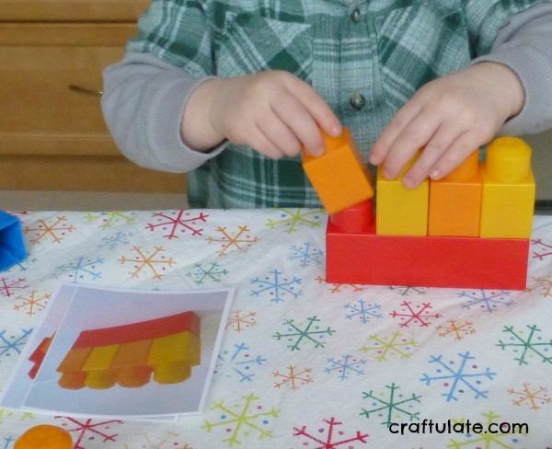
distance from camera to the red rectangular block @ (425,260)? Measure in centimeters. 77.3 cm.
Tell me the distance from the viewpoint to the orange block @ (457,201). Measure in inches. 29.8 in.
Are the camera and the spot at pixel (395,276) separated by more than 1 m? No.
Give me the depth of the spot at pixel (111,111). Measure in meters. 0.919 m.
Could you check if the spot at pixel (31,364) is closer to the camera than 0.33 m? No.
